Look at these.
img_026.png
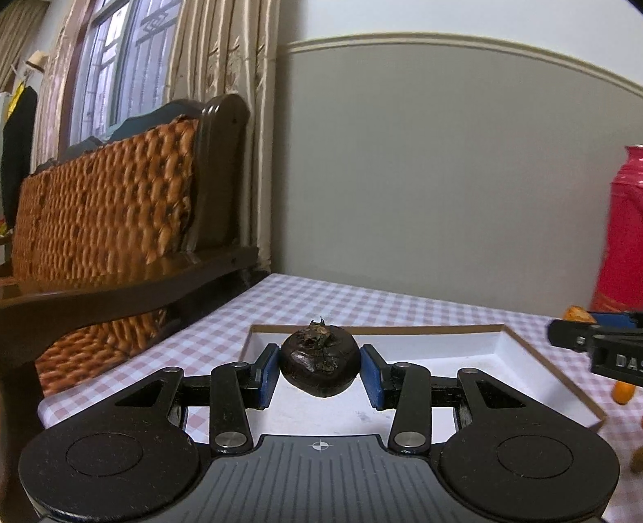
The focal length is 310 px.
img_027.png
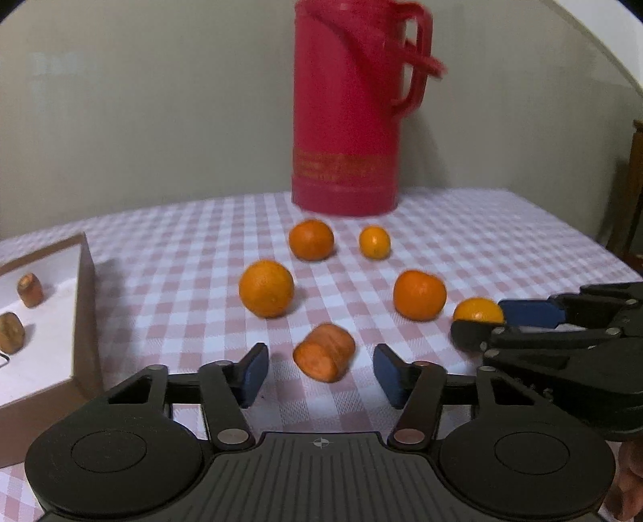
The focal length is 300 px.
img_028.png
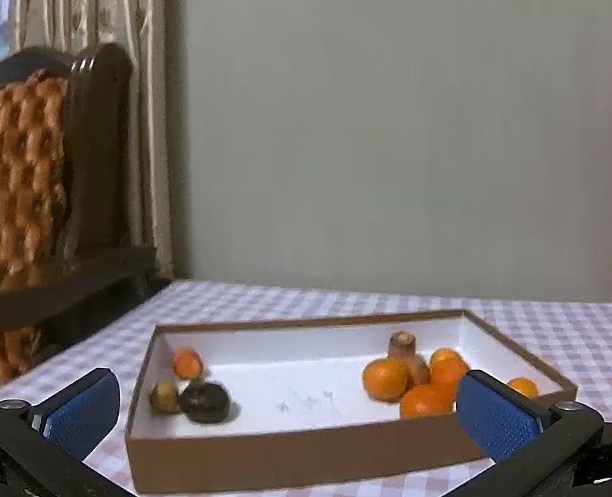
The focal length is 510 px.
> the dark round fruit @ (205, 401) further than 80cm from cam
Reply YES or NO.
NO
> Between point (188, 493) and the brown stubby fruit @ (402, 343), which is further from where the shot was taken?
The brown stubby fruit @ (402, 343)
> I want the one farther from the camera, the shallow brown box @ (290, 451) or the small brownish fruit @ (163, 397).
The small brownish fruit
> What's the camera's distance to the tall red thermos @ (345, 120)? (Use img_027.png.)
31cm
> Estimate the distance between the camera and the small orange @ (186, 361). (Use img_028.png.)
47cm
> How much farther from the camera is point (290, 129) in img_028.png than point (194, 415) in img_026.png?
56cm
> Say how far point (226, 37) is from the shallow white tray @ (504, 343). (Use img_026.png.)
85cm
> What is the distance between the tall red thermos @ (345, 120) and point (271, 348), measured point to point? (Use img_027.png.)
27cm
